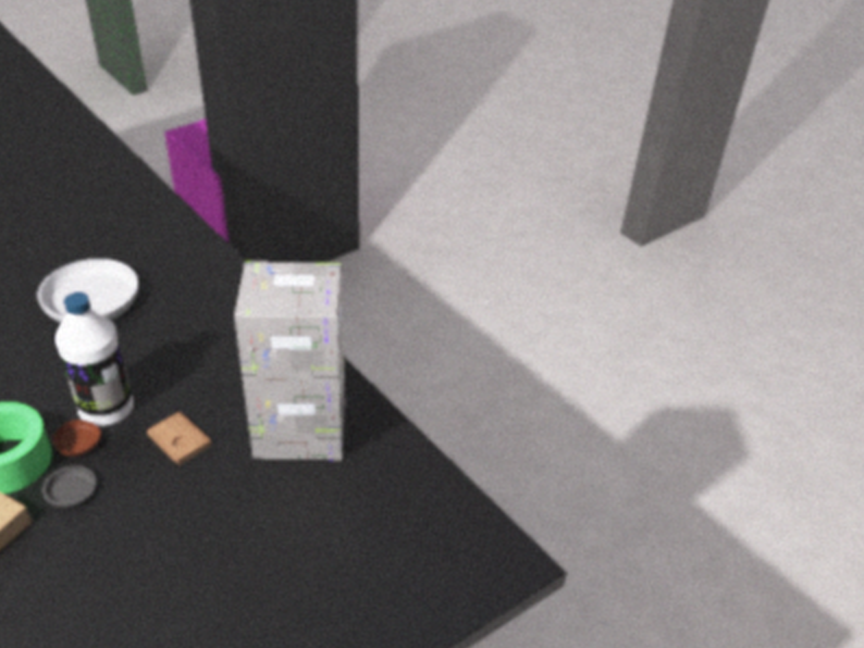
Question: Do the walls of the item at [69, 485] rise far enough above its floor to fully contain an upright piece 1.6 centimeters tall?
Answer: nope

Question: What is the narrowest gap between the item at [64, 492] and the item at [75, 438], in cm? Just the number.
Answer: 1.9

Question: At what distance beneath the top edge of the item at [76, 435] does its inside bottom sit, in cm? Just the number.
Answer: 1.1

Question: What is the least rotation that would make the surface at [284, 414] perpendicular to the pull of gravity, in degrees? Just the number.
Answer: 90

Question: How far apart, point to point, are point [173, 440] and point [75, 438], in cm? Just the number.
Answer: 12.6

